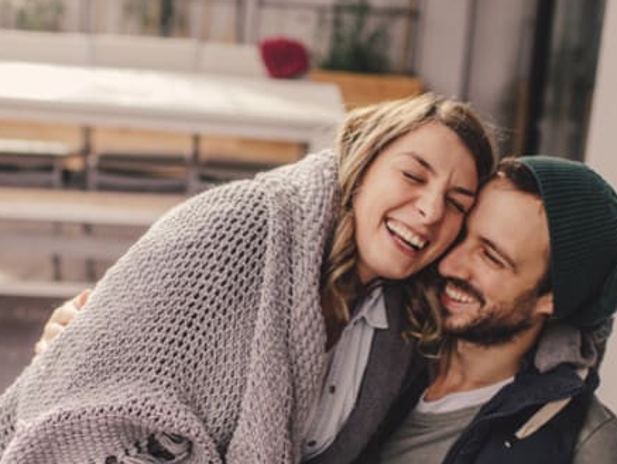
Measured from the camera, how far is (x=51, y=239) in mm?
4165

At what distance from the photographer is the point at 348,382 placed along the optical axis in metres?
1.44

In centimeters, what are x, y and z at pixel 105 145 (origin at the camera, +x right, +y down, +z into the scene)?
(-122, -52, 636)

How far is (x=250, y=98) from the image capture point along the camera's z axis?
14.4 ft

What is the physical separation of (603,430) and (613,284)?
0.64ft

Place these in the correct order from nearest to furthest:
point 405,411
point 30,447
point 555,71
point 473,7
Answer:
point 30,447 → point 405,411 → point 555,71 → point 473,7

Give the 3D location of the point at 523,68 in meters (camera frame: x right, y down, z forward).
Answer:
(1.09, -0.83, 5.32)

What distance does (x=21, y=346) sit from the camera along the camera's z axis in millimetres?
3884

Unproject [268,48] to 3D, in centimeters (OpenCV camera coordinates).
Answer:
(-19, -89, 511)

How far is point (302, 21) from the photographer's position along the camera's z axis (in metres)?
7.41

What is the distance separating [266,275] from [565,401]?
1.44 ft

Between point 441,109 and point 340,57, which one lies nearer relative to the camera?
point 441,109

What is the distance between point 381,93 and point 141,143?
160cm

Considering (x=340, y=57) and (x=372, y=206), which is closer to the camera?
(x=372, y=206)

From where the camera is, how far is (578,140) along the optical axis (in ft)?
13.1

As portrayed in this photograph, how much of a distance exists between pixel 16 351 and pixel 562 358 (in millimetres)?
2799

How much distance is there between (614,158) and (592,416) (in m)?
1.52

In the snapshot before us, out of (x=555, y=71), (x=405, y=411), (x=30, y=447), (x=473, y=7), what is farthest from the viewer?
(x=473, y=7)

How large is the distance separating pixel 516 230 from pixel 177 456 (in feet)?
1.73

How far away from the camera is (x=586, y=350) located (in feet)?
4.79

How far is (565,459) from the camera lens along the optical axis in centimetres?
135

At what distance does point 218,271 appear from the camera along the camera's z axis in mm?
1271
